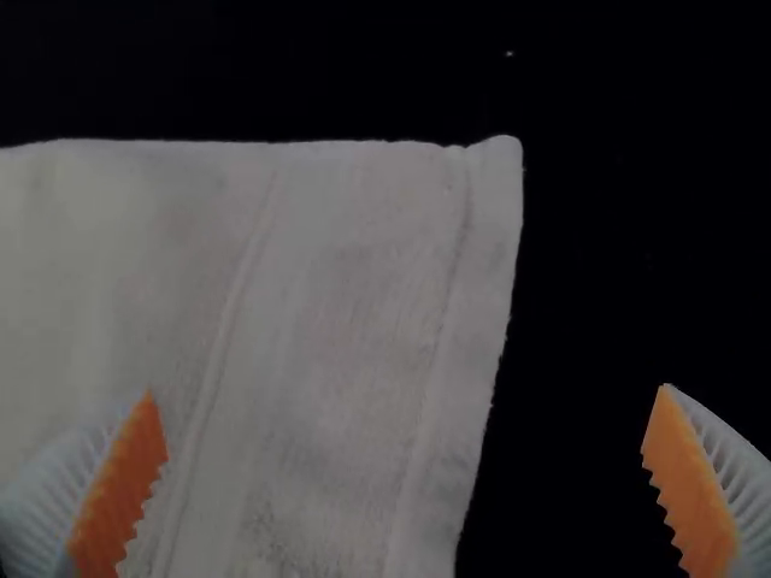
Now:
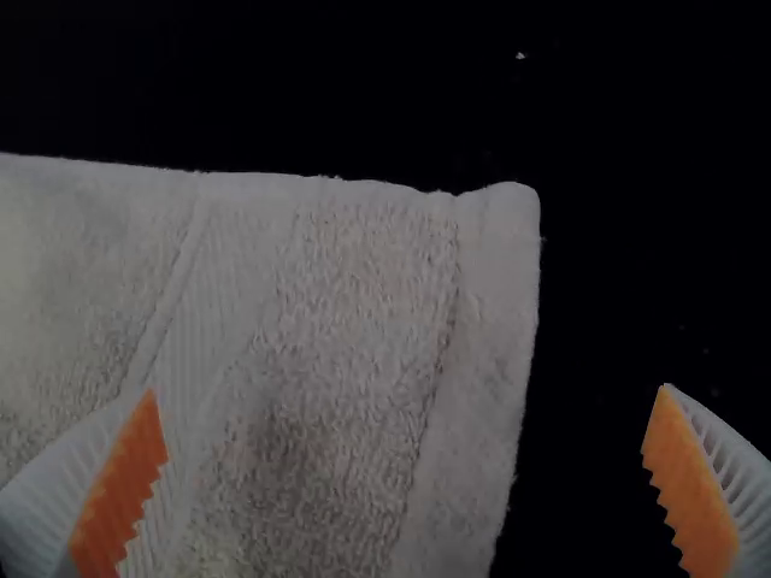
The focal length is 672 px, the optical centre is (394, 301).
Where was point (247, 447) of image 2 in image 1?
[328, 319]
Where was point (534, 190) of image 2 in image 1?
[518, 139]
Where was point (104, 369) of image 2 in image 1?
[214, 282]
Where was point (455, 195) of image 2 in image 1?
[465, 147]
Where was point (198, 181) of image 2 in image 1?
[279, 150]
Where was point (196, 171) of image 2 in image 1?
[278, 143]
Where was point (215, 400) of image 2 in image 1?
[302, 291]
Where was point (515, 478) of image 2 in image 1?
[514, 324]
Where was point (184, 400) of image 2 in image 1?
[279, 294]
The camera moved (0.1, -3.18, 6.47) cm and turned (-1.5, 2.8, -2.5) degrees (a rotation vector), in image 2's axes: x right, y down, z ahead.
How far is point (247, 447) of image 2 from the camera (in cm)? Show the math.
Same point in image 1: (328, 319)
Lens distortion: small
Corrected for the turn = (328, 319) rotated by (1.5, -2.8, 2.5) degrees = (294, 298)
Parallax in y = 298 - 447 = -149 px
Pixels from centre = 298 - 301 = -3 px
Depth = (focal length * move down - pixels from centre * move ahead) / parallax = (672 * (-3.18) - (-3) * 6.47) / (-149) = (-2136.96 - (-19.41)) / (-149) = -2117.55 / (-149) = 14.2 cm
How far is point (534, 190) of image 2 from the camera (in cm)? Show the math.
Same point in image 1: (518, 139)
Lens distortion: too large to triangulate
Depth by eye: about 15.1 cm
